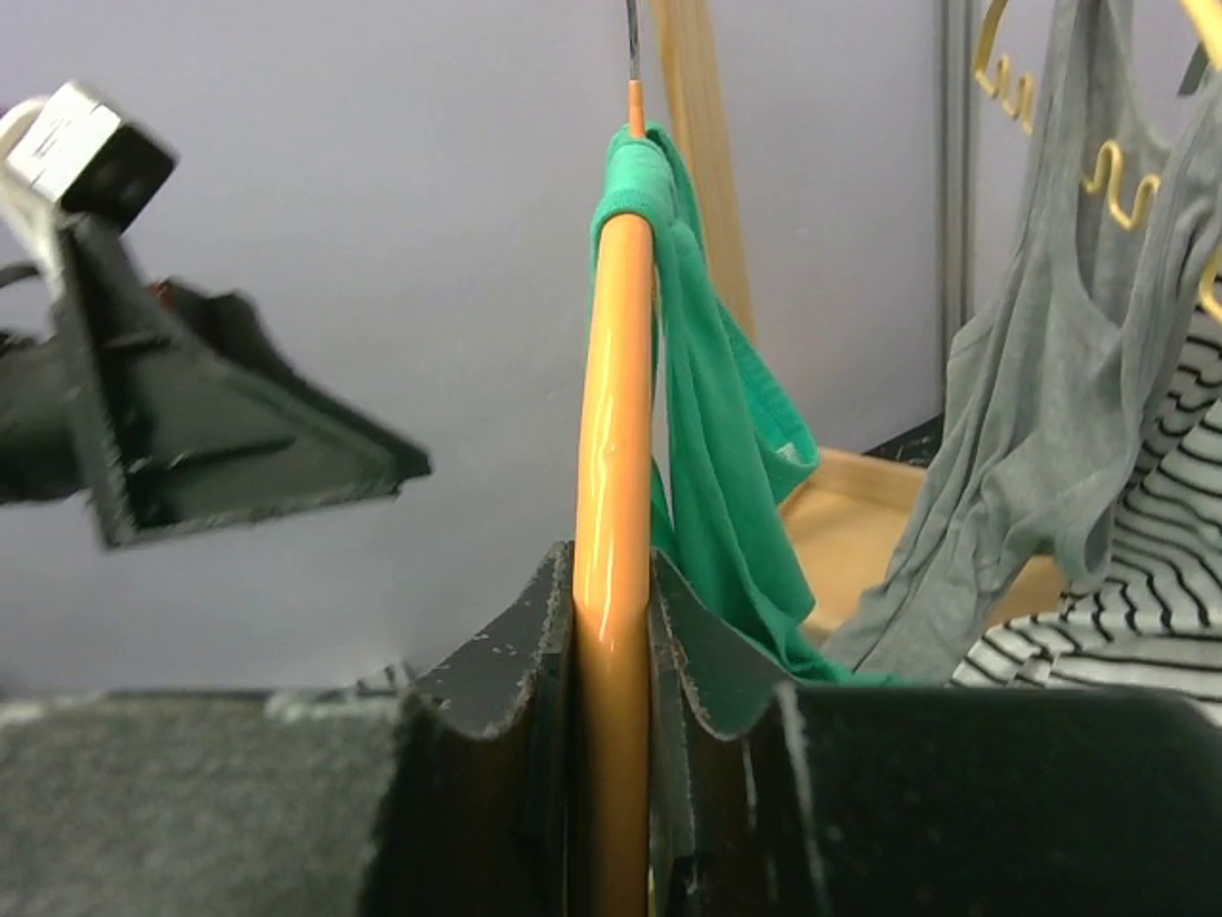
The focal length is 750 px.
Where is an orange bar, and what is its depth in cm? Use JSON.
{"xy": [617, 411], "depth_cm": 12.5}
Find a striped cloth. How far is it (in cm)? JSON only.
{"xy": [1148, 629], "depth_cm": 43.3}
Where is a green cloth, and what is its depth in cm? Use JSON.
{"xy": [745, 447], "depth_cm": 19.2}
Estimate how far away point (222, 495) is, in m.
0.240
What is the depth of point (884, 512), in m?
0.779
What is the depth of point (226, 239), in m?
0.550
